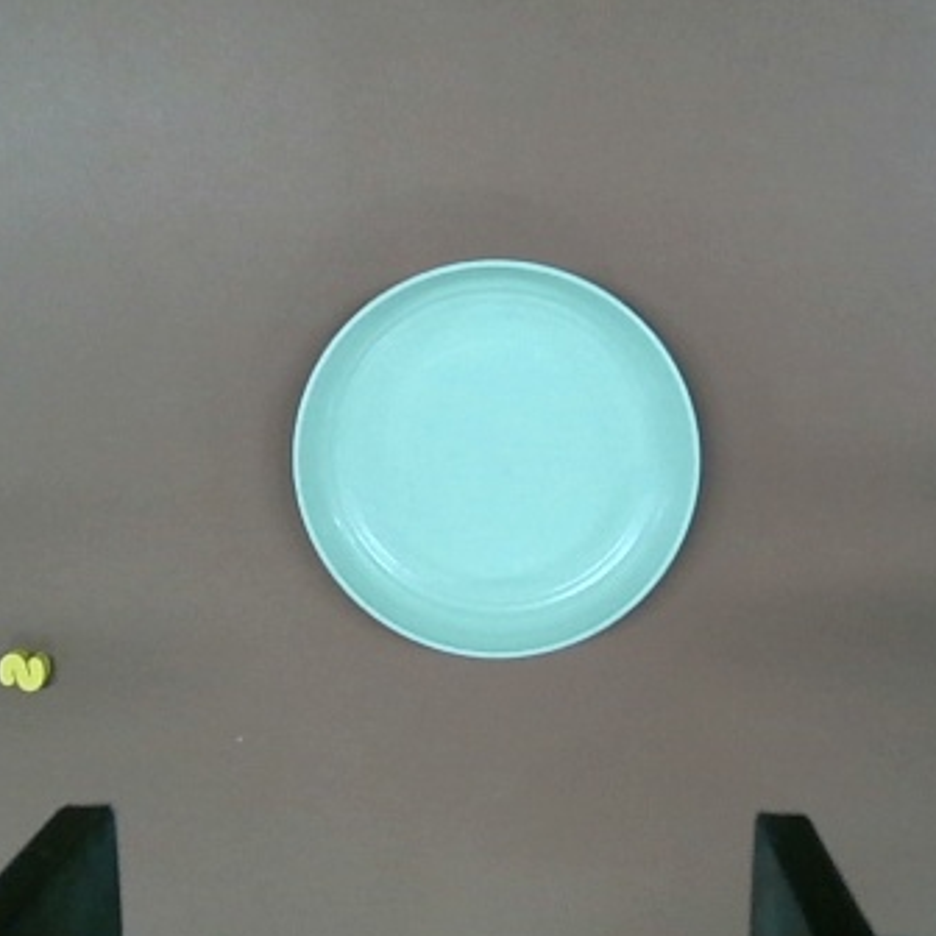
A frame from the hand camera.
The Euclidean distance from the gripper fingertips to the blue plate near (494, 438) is 38.5 centimetres.
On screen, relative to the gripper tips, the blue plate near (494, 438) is higher.
